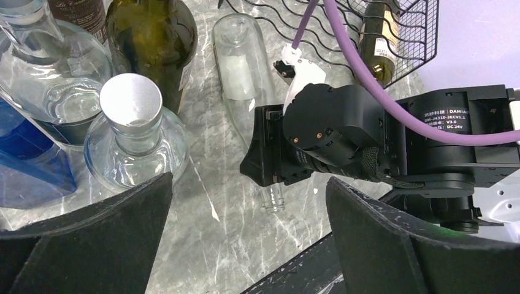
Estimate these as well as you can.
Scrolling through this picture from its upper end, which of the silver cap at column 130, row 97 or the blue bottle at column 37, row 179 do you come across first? the silver cap
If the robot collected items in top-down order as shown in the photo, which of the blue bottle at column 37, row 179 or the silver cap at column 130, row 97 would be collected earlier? the silver cap
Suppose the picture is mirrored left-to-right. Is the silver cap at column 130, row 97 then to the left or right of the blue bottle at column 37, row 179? left
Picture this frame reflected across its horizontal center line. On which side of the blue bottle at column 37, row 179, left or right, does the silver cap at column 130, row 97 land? right
